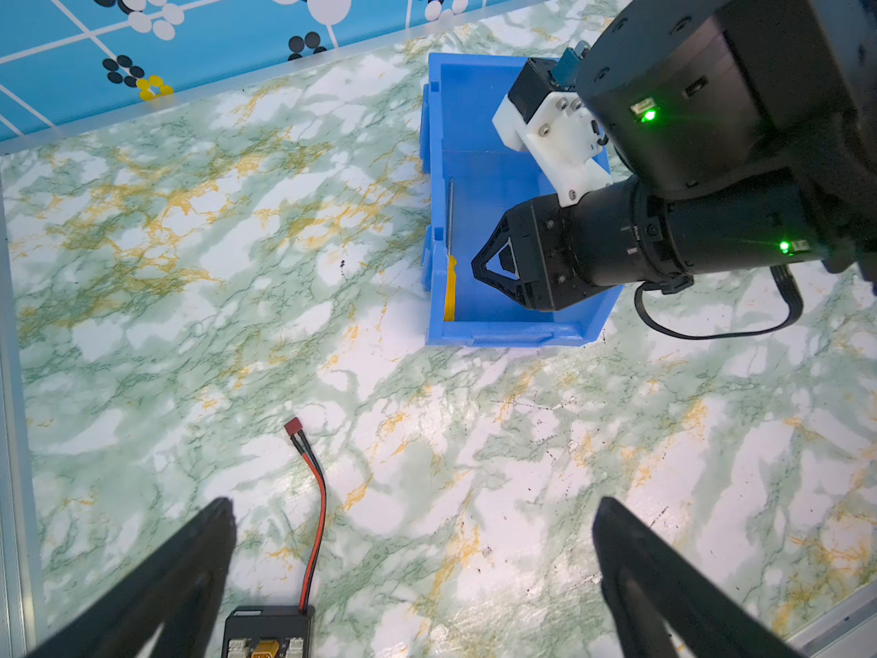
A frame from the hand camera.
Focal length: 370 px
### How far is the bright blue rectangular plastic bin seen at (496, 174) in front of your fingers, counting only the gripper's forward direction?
I'd say 391 millimeters.

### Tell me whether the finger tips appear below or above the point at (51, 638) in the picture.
The finger tips appear above the point at (51, 638) in the picture.

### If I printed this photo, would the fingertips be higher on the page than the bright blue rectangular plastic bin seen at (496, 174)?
No.

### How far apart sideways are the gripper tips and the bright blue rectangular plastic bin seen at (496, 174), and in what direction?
I'd say 107 millimeters to the right.

